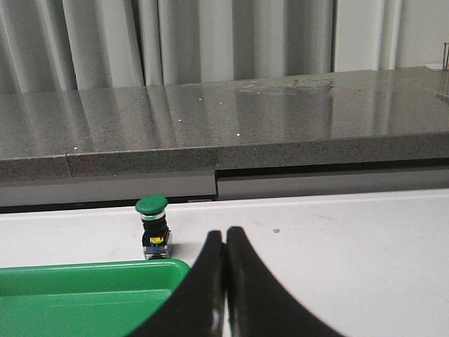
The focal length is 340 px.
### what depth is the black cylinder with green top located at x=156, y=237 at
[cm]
41.6 cm

